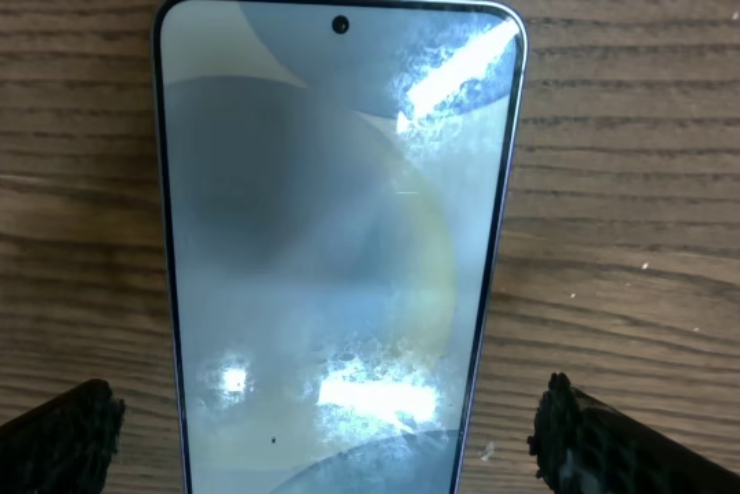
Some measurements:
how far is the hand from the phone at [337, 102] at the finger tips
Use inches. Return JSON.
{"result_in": 2.5}
